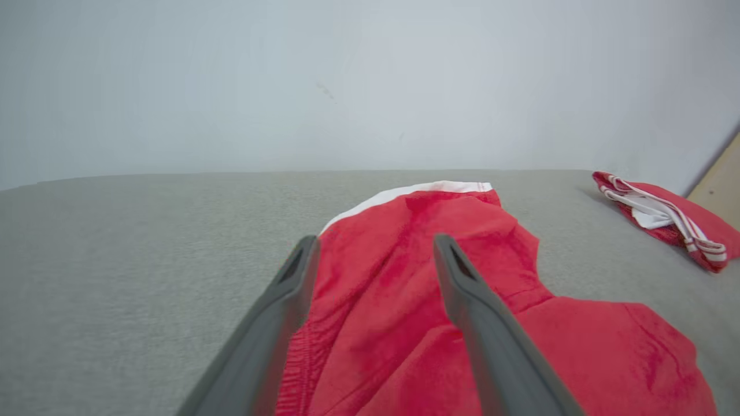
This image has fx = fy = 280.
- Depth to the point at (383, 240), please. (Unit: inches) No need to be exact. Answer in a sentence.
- The point at (383, 240) is at a depth of 8 inches.
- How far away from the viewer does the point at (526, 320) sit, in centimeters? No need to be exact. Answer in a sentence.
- The point at (526, 320) appears at a camera distance of 20 centimeters.
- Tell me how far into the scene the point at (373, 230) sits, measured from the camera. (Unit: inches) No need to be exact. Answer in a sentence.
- The range from the camera to the point at (373, 230) is 8 inches.
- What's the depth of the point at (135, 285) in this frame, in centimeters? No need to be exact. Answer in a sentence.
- Seen from the camera, the point at (135, 285) lies at a depth of 21 centimeters.
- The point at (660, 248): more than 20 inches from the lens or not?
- no
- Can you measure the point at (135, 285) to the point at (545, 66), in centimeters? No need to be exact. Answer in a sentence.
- In the real scene, the point at (135, 285) and the point at (545, 66) are separated by 78 centimeters, point to point.
